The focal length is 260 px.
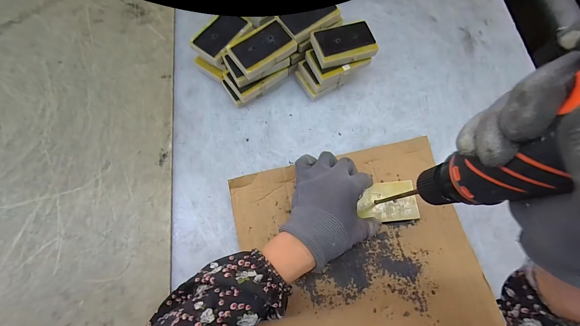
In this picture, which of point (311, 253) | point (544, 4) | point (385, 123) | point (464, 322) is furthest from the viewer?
point (544, 4)

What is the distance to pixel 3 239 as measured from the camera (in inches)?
12.86

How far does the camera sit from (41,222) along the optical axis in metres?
0.33

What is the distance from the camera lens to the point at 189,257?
330 mm

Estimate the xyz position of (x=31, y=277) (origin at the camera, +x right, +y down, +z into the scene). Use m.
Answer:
(-0.309, 0.137, 0.316)

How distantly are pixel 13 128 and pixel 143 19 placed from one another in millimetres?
249

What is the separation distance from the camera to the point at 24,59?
405 millimetres

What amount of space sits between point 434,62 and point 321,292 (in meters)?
0.40

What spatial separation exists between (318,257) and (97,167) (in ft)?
1.05

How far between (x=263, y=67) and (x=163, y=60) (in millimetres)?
182

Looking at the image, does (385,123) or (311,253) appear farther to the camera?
(385,123)

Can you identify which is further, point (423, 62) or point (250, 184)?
point (423, 62)

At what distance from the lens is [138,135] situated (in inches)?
14.77

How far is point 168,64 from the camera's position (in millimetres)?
415

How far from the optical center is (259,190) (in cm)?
35.6

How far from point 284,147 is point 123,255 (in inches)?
9.73

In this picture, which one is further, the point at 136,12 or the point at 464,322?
the point at 136,12

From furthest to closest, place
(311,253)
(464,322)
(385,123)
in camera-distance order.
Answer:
(385,123) > (464,322) > (311,253)

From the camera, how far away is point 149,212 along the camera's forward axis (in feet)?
1.12

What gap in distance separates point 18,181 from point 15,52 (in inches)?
8.38

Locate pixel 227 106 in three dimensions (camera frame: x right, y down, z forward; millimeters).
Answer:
(-93, -85, 397)

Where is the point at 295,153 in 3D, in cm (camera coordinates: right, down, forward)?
(0.7, -1.4, 38.1)

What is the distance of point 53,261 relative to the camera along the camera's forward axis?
0.32 m
